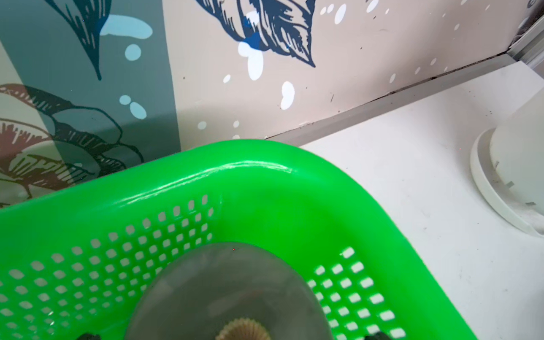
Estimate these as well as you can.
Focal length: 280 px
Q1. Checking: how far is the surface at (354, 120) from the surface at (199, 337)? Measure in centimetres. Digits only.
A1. 28.4

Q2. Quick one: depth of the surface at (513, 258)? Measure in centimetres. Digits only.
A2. 28.0

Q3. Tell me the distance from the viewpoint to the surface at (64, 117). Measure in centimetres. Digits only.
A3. 16.8

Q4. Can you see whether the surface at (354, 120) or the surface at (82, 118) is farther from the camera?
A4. surface at (354, 120)

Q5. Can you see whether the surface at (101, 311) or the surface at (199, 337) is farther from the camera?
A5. surface at (101, 311)

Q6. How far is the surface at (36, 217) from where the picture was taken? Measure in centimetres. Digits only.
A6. 9.5

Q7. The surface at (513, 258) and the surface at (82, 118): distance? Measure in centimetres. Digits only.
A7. 36.9

